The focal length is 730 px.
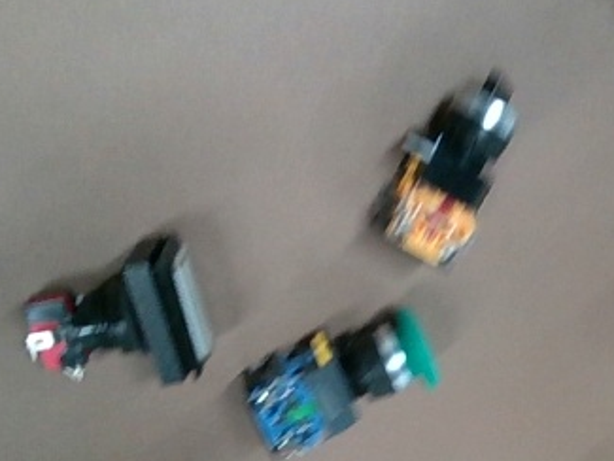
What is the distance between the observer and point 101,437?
31.6 cm

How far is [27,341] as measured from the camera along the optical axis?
28.5cm

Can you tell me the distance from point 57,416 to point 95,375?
23mm

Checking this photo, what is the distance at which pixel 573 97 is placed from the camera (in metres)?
0.316

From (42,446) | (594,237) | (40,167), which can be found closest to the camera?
(40,167)

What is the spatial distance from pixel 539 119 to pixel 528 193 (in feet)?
0.107

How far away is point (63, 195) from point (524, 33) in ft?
0.635

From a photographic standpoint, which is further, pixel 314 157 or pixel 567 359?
pixel 567 359

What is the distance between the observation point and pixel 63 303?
11.11 inches

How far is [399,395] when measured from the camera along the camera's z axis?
0.338 metres

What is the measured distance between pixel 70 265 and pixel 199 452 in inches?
3.86

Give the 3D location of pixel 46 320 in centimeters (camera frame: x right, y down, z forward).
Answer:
(-9.4, 3.4, 28.3)

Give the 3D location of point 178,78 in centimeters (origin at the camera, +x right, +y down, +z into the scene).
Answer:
(-4.6, -5.5, 28.7)

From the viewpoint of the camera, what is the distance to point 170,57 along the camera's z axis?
285 millimetres

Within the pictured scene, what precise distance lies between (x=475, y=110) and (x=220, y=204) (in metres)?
0.107

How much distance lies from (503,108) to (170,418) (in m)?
0.189

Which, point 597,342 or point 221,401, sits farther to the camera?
point 597,342

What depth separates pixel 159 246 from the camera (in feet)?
0.941

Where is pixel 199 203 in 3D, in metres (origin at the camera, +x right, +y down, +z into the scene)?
(-0.041, -0.010, 0.299)

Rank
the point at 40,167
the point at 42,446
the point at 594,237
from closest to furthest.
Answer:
the point at 40,167 → the point at 42,446 → the point at 594,237

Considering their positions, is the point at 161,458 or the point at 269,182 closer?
the point at 269,182

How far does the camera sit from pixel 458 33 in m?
0.301

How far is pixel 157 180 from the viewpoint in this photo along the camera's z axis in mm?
295
